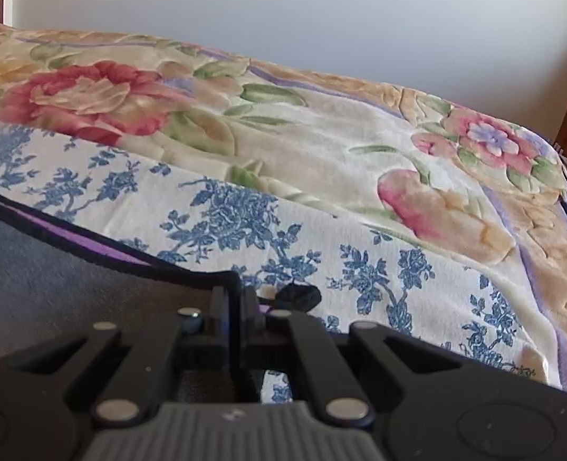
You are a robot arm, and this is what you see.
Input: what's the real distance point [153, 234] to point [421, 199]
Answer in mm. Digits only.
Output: 278
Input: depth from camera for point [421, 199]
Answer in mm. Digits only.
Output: 394
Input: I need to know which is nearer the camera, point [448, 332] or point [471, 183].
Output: point [448, 332]
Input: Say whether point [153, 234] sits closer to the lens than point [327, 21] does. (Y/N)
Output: Y
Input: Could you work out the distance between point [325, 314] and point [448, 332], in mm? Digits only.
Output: 83
